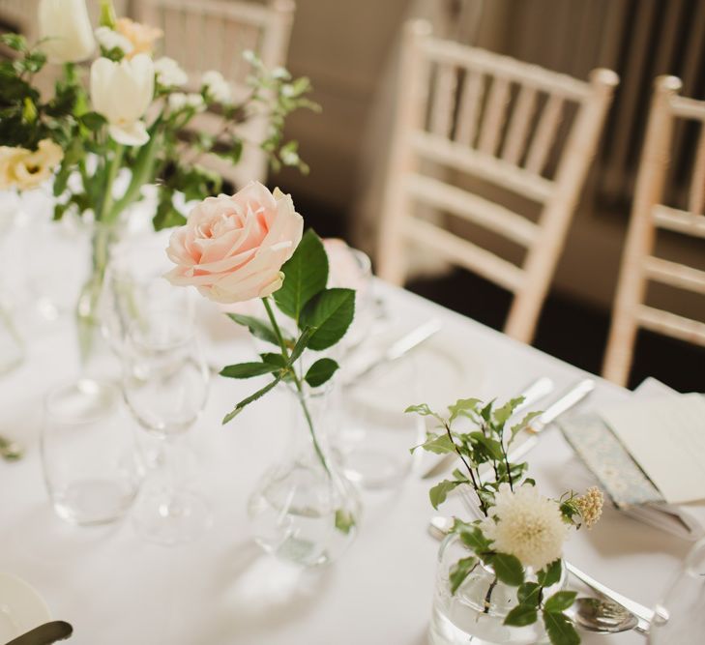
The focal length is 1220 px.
is the clear glass bud vase near (306,492) thinner than 0.2 meters across

Yep.

is the silver spoon near (581,606) thinner than 0.053 meters across

Yep.

Actual length of the floral arrangement near (271,275), please. Answer in metres.

Approximately 0.232 meters.

which is nearer, the white plate near (425,376) or the wine glass near (165,419)

The wine glass.

The wine glass near (165,419) — how long is it in metres?

Approximately 0.190 meters.

Given the silver spoon near (581,606) and the floral arrangement near (271,275), return the one farther from the camera.

The silver spoon.

Can you estimate how long the clear glass bud vase near (306,492) is in metres?

Approximately 0.137 meters.

